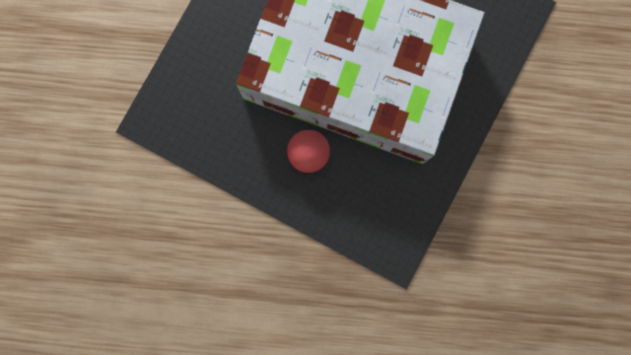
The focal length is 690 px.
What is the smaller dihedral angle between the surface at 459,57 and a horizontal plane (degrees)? 0
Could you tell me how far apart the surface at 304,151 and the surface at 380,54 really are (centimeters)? 12
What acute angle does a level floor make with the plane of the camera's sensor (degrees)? 5
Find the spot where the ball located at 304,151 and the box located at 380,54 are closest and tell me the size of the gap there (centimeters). 1
